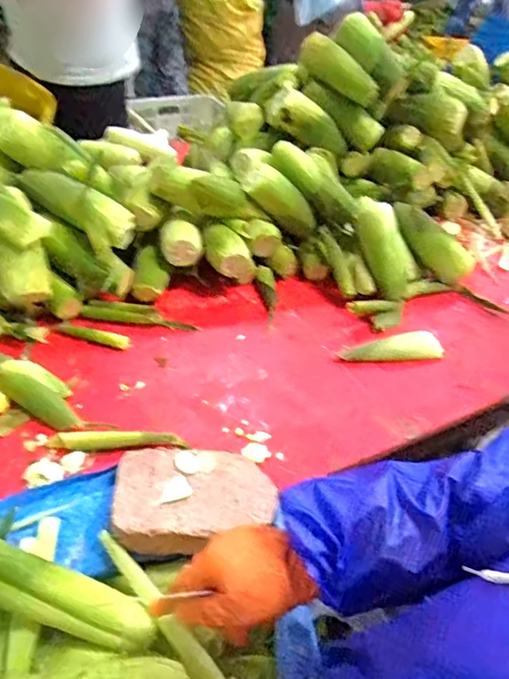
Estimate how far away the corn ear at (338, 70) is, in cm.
100.2
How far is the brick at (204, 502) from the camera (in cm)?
58.8
